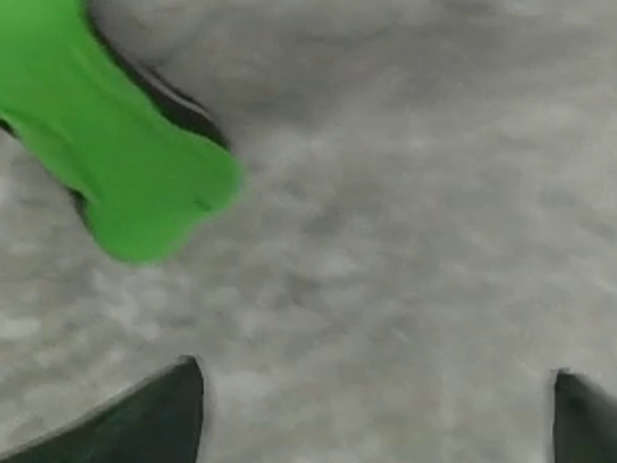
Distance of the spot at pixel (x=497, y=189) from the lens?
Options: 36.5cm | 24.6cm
24.6cm
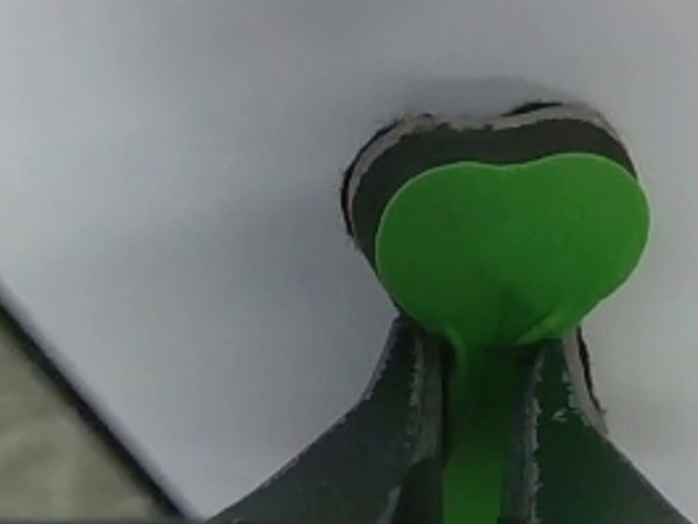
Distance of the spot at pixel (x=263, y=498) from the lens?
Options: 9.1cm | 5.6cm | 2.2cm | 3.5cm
9.1cm
